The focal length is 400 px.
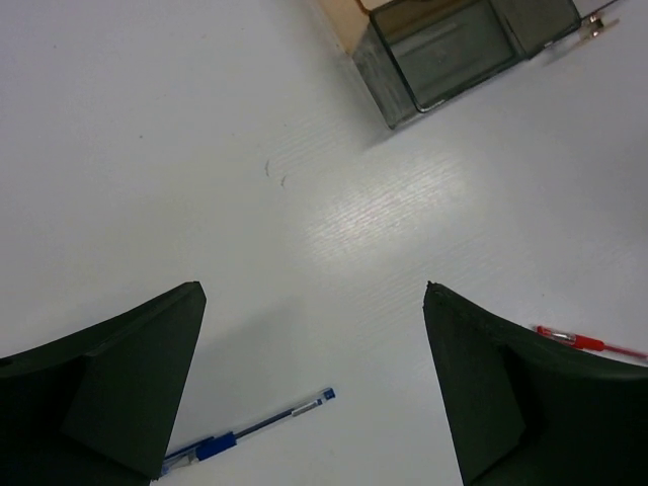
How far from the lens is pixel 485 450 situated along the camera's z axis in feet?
0.303

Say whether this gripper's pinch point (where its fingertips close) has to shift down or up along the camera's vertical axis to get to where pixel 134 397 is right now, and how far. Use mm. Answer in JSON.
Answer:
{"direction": "down", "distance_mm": 20}

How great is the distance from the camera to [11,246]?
29.1 centimetres

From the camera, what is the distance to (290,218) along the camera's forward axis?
1.069 feet

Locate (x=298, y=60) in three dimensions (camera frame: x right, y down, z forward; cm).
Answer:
(-2.5, -15.6, 33.5)

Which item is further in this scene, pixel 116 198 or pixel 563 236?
pixel 563 236

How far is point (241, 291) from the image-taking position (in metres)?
0.316

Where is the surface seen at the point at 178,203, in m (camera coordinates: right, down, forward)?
(-0.118, -0.032, 0.312)

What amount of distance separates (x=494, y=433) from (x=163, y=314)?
0.304 feet

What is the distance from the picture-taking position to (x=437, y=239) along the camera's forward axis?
0.345 meters

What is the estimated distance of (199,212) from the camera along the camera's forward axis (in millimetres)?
315

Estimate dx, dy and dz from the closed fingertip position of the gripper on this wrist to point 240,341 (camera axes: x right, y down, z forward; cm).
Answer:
(-6.2, 5.9, 16.4)

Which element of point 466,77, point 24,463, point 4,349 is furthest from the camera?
point 466,77

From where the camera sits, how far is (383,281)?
335 millimetres

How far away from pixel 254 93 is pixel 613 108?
343 millimetres

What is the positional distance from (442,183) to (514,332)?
27.2 cm

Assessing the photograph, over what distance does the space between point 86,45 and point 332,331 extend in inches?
11.80

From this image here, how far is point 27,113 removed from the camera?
29.9 centimetres

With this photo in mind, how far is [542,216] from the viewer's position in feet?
1.189

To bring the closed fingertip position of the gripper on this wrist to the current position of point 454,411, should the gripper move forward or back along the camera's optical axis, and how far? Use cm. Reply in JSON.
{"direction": "back", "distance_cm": 3.4}

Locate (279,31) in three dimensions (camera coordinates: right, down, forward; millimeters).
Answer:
(-41, -180, 335)

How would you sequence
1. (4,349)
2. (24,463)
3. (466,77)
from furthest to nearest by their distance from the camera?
(466,77) > (4,349) > (24,463)

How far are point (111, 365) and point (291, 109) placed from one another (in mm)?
280

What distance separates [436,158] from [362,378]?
7.84 inches

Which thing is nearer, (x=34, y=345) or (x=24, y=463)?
(x=24, y=463)

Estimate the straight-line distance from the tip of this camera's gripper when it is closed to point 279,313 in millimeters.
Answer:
177

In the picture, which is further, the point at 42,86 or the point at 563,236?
the point at 563,236
